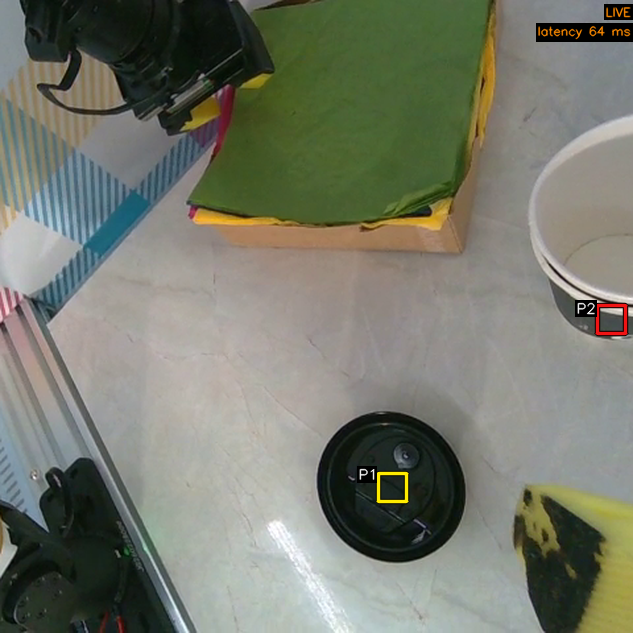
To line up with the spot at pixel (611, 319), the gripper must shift right.
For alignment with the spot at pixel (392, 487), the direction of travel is right.
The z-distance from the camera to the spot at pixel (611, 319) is 250mm.
